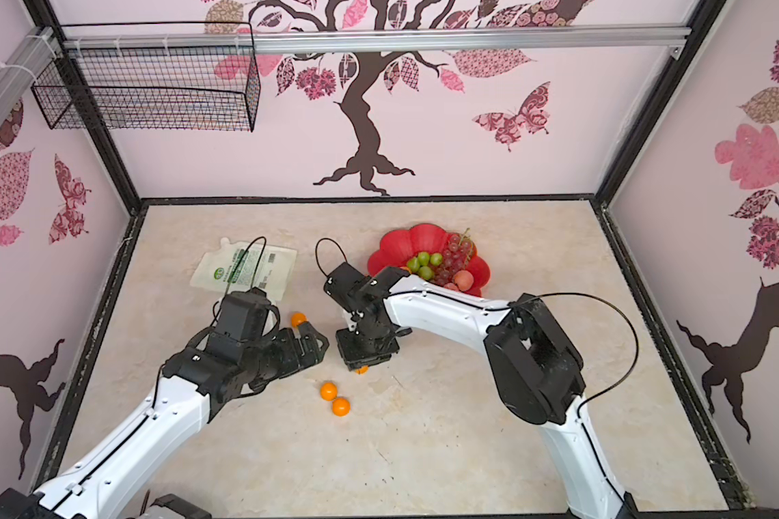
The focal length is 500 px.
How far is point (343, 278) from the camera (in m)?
0.801
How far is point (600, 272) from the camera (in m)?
1.099
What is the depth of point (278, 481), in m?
0.825
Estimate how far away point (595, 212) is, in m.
1.220
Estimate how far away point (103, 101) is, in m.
1.064
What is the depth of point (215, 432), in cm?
88.3
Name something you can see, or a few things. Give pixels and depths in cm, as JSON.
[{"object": "black wire basket", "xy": [135, 89], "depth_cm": 122.1}]
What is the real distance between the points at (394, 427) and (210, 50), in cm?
77.2
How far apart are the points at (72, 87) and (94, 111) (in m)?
0.071
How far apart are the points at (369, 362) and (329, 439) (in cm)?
15.4
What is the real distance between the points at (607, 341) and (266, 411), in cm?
67.8
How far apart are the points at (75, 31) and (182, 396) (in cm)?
75.6
